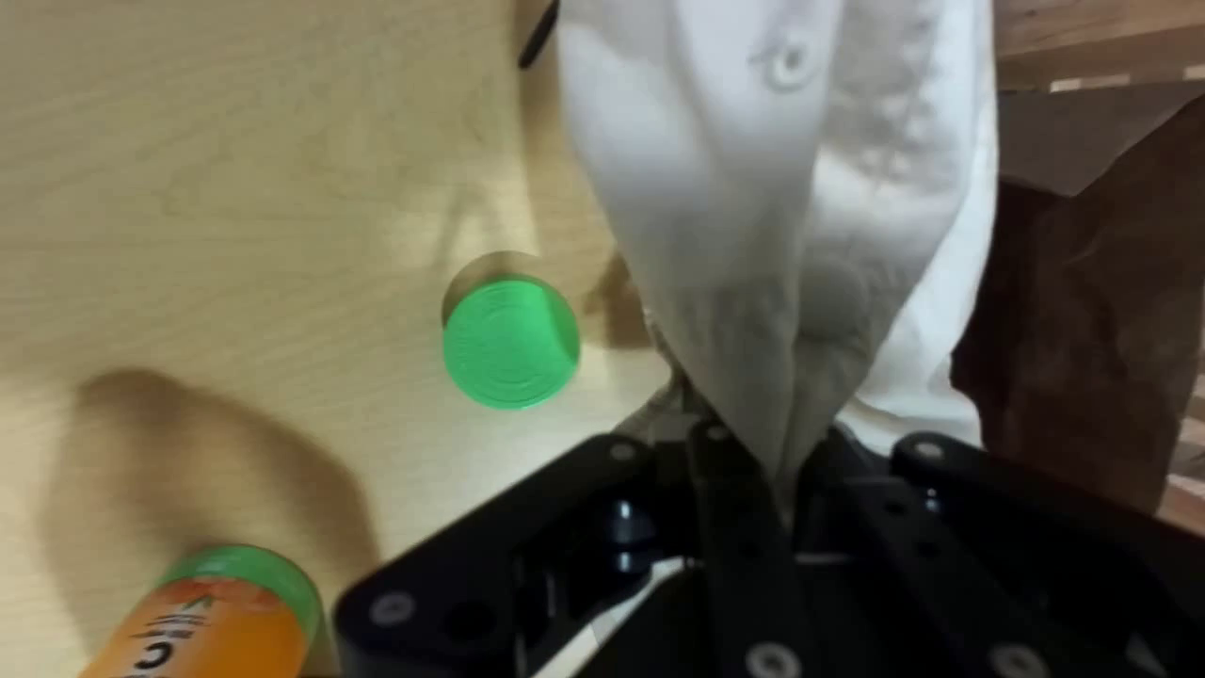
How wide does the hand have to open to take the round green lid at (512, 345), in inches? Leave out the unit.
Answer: 2.7
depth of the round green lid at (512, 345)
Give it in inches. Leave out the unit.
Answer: 13.7
